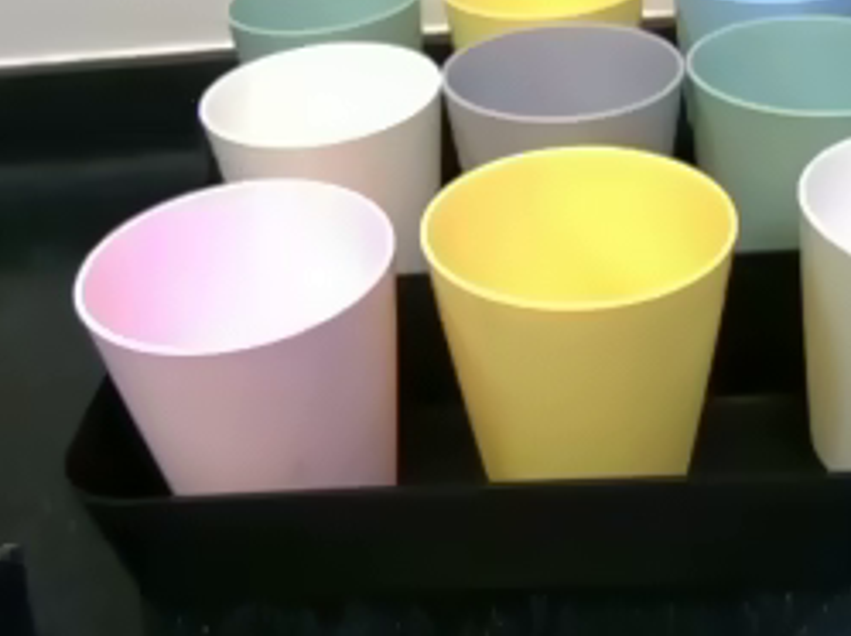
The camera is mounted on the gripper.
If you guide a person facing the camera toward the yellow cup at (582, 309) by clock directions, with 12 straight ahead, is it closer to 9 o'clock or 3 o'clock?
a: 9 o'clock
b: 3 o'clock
a
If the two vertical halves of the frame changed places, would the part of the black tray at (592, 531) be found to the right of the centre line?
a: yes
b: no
b
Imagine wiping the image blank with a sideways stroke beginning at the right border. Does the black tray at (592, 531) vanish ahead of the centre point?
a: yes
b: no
a
